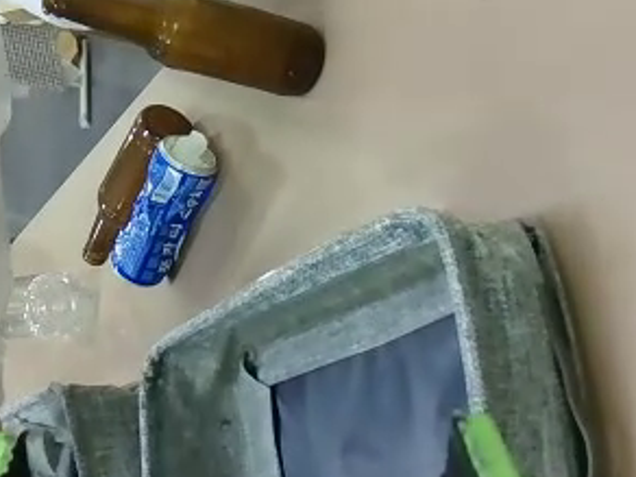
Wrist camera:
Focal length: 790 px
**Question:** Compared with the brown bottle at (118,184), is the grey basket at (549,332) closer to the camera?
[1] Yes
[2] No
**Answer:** 1

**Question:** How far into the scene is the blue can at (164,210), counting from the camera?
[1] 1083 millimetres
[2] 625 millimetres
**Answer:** 2

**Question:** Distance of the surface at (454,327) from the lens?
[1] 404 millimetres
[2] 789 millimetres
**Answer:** 1

